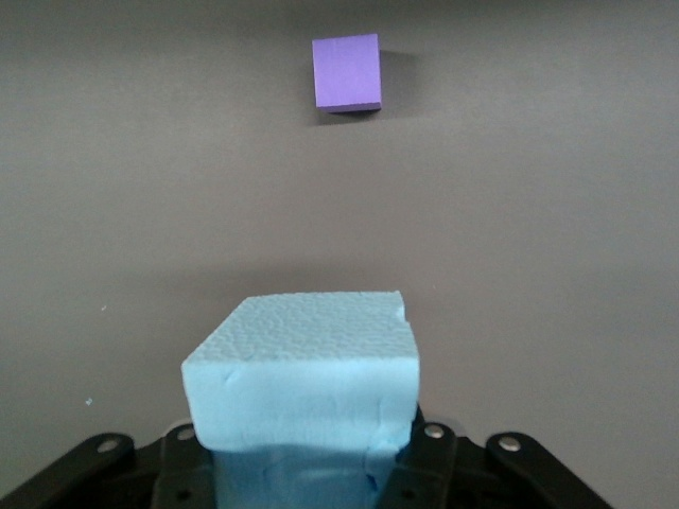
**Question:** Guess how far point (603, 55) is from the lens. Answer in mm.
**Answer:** About 398 mm

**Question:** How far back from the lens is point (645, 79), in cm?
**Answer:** About 39.8 cm

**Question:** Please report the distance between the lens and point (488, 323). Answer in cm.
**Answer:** About 47.9 cm

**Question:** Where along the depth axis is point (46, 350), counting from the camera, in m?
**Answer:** About 0.571 m

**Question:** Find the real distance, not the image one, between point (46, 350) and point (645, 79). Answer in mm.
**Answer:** About 795 mm

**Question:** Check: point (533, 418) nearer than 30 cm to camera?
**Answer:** Nope

